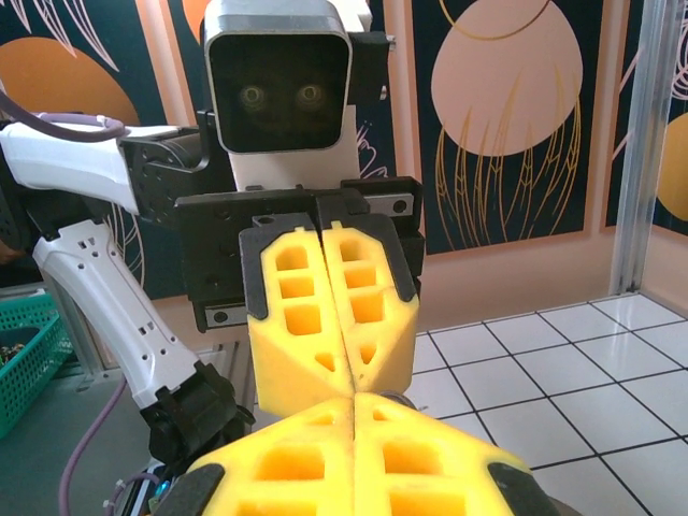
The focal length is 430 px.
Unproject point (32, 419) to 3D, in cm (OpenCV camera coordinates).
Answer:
(-48.1, 24.3, 65.0)

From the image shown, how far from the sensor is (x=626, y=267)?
82.3cm

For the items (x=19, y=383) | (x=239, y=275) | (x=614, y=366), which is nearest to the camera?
(x=239, y=275)

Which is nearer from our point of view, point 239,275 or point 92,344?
point 239,275

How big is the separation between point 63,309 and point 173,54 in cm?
44.9

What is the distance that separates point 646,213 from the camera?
0.77 metres

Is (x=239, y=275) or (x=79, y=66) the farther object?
(x=79, y=66)

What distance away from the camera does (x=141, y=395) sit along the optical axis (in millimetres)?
422

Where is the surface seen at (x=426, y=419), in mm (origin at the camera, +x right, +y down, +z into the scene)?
(15, 29, 77)

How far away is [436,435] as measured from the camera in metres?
0.07

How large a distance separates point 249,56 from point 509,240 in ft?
2.44

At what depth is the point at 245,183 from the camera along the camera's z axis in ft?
0.58

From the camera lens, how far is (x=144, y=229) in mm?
702

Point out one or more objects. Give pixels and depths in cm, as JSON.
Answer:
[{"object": "green basket", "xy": [22, 355], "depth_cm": 63.3}]

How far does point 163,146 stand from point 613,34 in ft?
2.45

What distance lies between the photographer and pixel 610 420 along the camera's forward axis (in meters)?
0.51

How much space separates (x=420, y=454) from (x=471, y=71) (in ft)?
2.35

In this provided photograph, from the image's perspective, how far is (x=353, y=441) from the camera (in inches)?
2.76
